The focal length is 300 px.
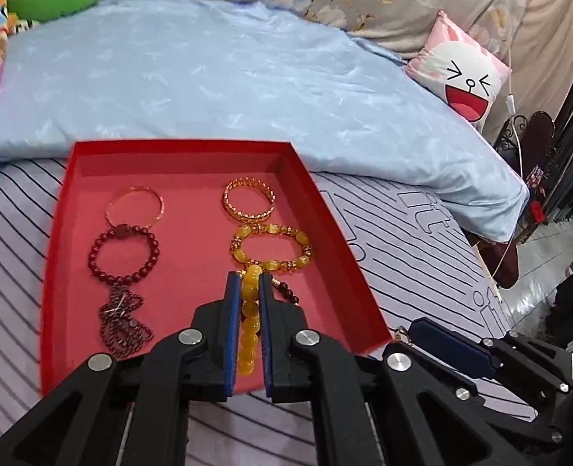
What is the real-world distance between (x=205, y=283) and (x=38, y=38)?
25.40 inches

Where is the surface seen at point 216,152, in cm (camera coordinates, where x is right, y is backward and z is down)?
(-7.5, -30.3, -8.6)

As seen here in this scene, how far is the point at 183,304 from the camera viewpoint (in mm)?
223

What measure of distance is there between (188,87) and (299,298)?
12.67 inches

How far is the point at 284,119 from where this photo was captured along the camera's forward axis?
38.9 centimetres

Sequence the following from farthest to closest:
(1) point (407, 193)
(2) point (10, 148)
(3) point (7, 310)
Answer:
(1) point (407, 193), (2) point (10, 148), (3) point (7, 310)

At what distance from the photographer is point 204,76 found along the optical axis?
15.70 inches

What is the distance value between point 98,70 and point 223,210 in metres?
0.309

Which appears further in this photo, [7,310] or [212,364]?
[7,310]

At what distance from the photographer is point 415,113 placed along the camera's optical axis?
25.01 inches

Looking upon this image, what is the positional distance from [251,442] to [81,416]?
0.560 feet

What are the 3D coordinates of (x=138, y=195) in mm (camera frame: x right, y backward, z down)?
(-149, -271, -36)

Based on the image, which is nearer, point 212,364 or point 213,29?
point 212,364

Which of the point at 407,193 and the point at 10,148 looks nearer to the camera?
the point at 10,148

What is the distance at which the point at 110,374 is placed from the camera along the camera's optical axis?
6.0cm

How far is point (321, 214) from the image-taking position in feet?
0.928

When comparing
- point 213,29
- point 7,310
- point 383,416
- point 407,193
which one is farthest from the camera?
point 213,29

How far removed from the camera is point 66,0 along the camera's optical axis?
0.426m

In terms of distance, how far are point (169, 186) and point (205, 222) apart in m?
0.059

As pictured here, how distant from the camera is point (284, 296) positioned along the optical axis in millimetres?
257

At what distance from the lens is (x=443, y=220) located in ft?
1.409

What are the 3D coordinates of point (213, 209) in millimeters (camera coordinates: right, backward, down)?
(-74, -294, -23)

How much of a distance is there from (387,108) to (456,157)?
0.185 metres
